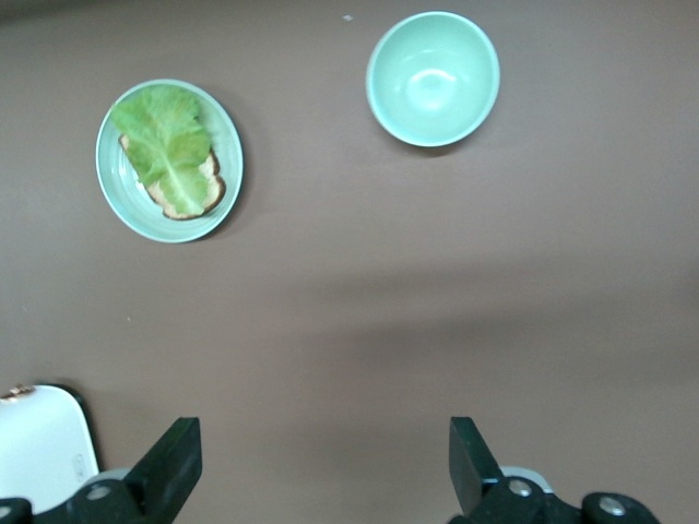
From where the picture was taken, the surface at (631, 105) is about 46.2 centimetres away.
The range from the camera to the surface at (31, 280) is 61.8 centimetres.
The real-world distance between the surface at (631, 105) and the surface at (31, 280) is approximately 82.1 centimetres.
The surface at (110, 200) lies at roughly 55.2 centimetres from the camera.
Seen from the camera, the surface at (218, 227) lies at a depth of 56.0 centimetres.
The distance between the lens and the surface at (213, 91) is 53.0 centimetres.
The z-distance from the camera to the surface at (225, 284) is 57.2 centimetres.
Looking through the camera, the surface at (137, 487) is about 11.3 centimetres away.
